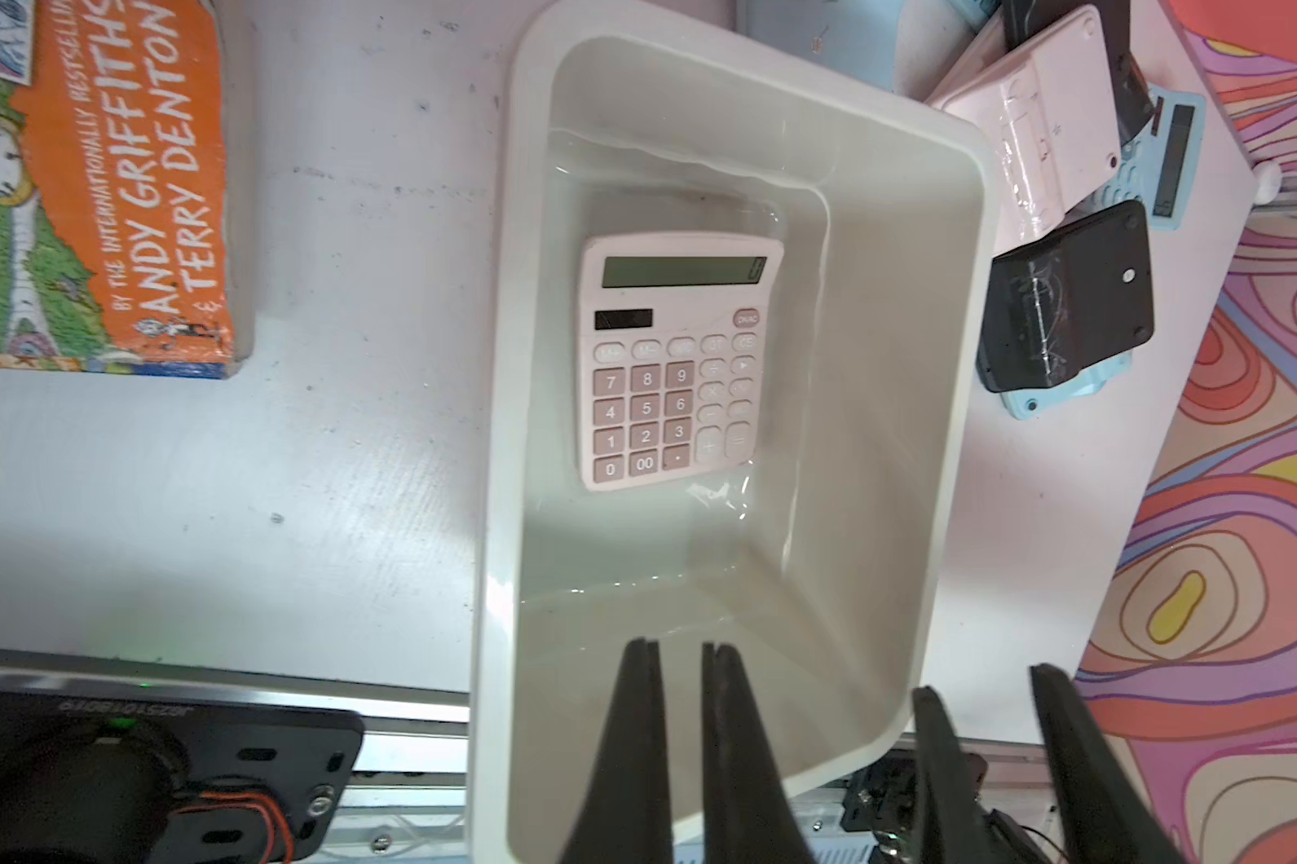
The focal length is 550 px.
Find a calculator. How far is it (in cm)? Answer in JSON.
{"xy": [675, 291], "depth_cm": 32.1}
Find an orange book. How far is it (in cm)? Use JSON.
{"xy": [83, 169], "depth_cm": 17.8}
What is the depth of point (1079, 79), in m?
0.382
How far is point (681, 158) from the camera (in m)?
0.311
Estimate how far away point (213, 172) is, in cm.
19.0
